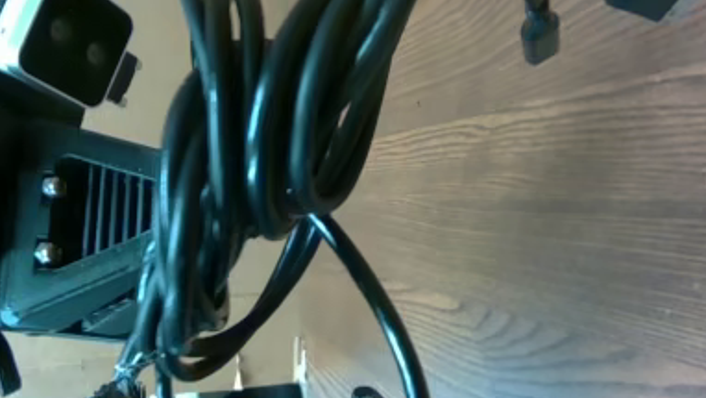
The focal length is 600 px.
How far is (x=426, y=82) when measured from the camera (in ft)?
1.973

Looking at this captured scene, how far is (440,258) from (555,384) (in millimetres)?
164

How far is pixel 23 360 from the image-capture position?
814 mm

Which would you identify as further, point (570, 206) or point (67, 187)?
point (570, 206)

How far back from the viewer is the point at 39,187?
0.177 meters

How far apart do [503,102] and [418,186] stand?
0.498 ft

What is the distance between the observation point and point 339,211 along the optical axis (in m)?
0.821

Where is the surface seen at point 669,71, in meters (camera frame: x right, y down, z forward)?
(0.174, -0.071, 0.366)

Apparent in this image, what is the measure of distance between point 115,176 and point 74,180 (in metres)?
0.015

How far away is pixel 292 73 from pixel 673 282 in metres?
0.332

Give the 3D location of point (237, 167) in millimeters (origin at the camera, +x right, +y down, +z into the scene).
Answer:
(-22, -6, 110)

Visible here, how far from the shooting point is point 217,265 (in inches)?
4.65

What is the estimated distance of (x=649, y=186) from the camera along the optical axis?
38.2cm

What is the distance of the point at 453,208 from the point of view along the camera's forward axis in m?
0.568

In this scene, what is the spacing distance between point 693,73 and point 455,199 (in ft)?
0.786

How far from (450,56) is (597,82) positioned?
0.175 m

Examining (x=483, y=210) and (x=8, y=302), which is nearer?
(x=8, y=302)

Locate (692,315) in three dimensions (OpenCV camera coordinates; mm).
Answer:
(183, 64, 361)

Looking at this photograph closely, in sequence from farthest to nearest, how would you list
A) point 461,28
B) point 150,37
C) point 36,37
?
point 150,37
point 461,28
point 36,37

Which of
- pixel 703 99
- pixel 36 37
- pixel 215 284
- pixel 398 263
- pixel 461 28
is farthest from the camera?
pixel 398 263

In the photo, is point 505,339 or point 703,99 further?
point 505,339

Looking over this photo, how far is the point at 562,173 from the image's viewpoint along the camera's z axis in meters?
0.444

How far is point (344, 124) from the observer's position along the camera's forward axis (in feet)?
0.380
